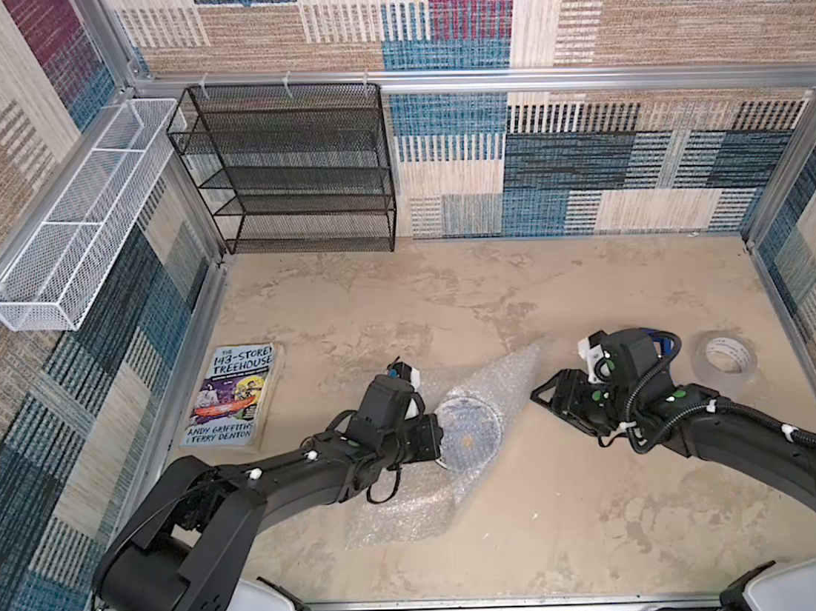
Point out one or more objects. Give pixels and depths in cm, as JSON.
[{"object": "black wire shelf rack", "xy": [279, 167], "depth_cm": 112.1}, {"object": "white wire mesh basket", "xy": [61, 269], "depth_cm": 72.9}, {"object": "colourful treehouse book", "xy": [235, 381], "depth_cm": 99.2}]
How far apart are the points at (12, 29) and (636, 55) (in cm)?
89.9
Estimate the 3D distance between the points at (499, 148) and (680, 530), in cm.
73.6
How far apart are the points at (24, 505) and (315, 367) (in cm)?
45.2
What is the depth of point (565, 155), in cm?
111.6
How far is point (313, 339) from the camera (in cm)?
107.9
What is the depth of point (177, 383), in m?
1.066
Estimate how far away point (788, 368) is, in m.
1.044
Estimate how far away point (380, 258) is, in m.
1.211
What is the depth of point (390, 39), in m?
0.916
